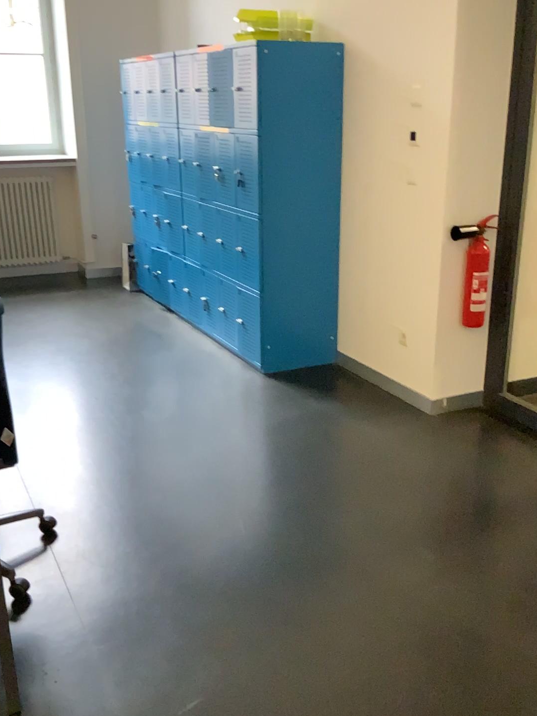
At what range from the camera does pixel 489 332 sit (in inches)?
155

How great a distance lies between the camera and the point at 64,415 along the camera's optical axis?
3884 mm

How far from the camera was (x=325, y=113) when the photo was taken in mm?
4248

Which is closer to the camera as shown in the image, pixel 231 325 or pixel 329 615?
pixel 329 615

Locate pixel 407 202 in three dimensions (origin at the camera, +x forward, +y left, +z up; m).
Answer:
(3.80, -0.67, 0.75)

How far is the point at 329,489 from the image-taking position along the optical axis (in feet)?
10.2

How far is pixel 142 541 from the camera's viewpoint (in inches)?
109

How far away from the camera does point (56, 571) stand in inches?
102

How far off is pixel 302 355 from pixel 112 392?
1.11m

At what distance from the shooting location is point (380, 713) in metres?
1.97

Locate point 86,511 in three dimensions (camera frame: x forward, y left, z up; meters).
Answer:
(2.97, 0.68, -0.57)

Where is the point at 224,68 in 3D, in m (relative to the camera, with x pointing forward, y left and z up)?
(4.38, 0.24, 1.58)

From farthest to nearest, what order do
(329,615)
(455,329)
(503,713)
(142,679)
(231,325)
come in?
(231,325) > (455,329) > (329,615) > (142,679) > (503,713)

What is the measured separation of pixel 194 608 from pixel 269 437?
1.29m

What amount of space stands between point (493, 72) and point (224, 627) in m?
2.65

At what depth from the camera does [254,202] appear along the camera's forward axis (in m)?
4.22

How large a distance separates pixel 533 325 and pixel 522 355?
0.17 meters

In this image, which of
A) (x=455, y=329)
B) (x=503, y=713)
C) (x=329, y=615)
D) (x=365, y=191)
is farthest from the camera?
(x=365, y=191)

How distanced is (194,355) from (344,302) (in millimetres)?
968

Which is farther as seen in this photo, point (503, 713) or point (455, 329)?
point (455, 329)

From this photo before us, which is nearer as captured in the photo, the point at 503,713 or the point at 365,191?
the point at 503,713

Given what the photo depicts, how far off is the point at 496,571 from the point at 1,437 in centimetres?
159

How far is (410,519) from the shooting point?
9.49 feet
